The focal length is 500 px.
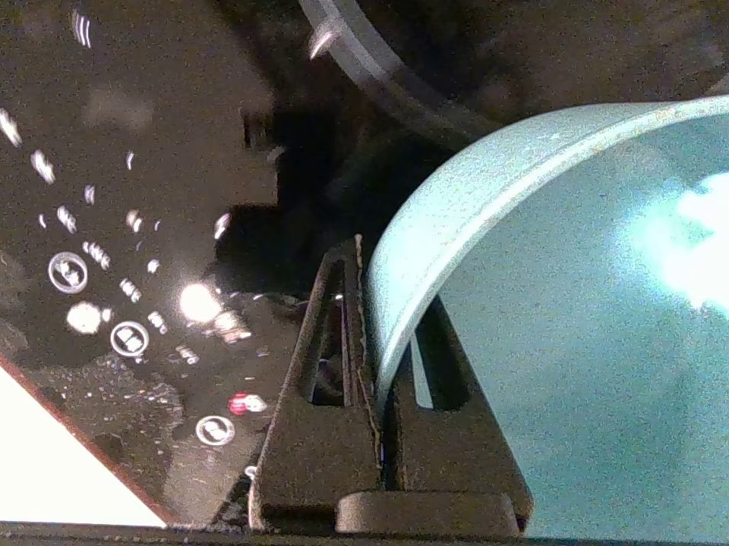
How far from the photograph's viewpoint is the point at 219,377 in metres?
0.182

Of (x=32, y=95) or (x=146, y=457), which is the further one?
(x=146, y=457)

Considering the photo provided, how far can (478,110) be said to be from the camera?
0.170 m

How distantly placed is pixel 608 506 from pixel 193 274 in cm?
14.4

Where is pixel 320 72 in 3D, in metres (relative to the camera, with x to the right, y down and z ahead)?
(-0.014, -0.065, 0.159)

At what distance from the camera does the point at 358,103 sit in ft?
0.537

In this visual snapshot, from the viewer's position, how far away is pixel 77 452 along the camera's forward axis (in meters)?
0.183

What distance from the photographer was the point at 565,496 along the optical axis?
0.136 m

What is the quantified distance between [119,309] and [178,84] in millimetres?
81

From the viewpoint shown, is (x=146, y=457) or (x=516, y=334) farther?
(x=146, y=457)

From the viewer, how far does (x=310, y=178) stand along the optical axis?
0.551 feet

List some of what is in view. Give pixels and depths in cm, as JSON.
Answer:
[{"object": "teal bowl", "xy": [590, 341], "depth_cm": 15.0}]

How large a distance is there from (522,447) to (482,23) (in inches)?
5.18

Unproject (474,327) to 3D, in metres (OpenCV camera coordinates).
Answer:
(0.031, 0.016, 0.144)

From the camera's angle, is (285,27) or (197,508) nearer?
(285,27)

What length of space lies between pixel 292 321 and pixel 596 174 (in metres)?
0.107

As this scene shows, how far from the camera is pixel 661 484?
0.439 feet

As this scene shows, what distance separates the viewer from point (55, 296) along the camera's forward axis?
0.166 metres
